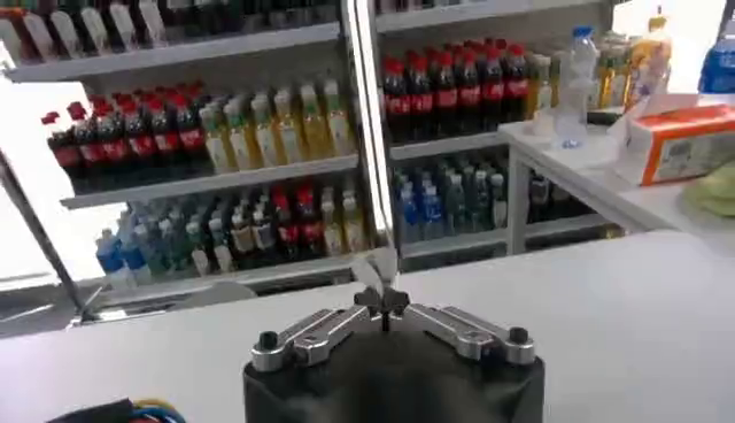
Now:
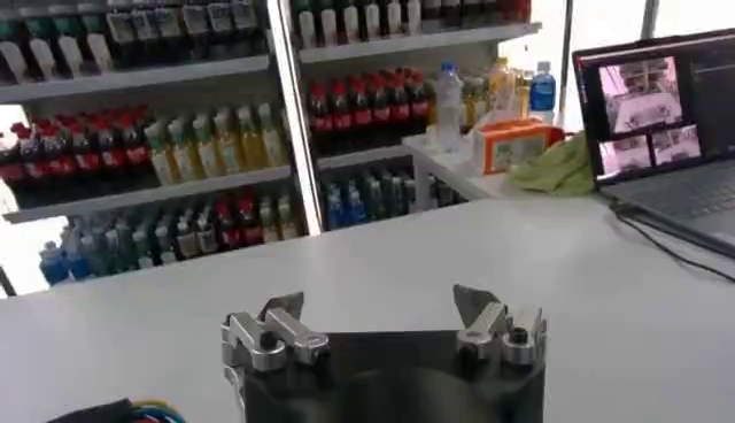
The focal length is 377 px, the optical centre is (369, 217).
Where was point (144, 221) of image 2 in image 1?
[198, 211]
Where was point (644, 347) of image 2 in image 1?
out of view
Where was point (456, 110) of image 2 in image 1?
[585, 91]
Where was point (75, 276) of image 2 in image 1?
[129, 266]
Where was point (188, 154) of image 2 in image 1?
[245, 139]
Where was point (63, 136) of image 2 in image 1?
[117, 116]
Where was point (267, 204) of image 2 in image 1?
[329, 197]
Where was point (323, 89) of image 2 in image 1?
[400, 63]
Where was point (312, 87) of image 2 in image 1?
[387, 62]
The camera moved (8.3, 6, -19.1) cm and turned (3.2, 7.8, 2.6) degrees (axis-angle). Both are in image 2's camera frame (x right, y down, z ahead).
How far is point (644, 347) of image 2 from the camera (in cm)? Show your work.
Match in image 1: out of view, so can't triangulate
Depth ≈ 34.5 cm
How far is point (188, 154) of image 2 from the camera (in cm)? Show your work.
Match in image 1: (245, 139)
Lens distortion: small
Corrected for the turn = (245, 139) rotated by (-3.2, -7.8, -2.6) degrees = (183, 164)
Shift in y = 164 - 154 = 10 px
Pixels from centre = 164 - 217 = -53 px
Depth = (focal length · move down - pixels from centre · move ahead) / shift = (377 · 6 - (-53) · (-19.1)) / 10 = (2262 - 1012.3) / 10 = 1249.7 / 10 = 125.0 cm
